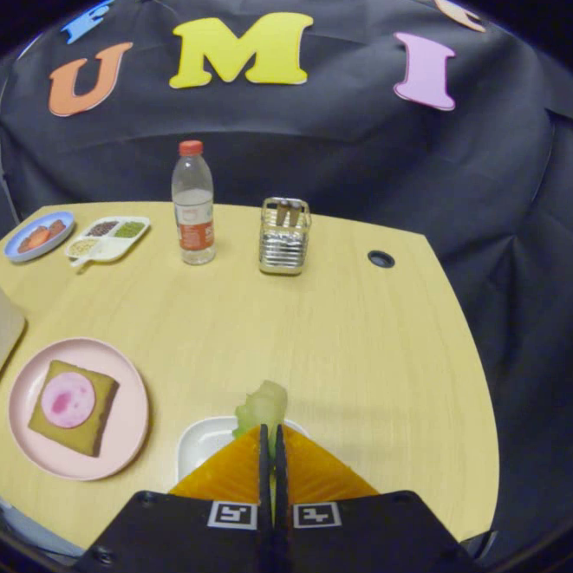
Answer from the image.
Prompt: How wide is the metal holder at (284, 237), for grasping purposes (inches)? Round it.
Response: About 3 in.

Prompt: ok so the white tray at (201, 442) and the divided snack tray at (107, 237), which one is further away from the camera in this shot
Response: It's the divided snack tray.

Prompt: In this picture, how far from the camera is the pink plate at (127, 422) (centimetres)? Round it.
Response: It's about 24 cm away.

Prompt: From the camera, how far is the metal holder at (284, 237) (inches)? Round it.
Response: 16 in.

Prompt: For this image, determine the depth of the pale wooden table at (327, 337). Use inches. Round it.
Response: It's 14 in away.

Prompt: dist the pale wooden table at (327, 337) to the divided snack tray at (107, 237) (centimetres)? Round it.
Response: It comes to 48 cm.

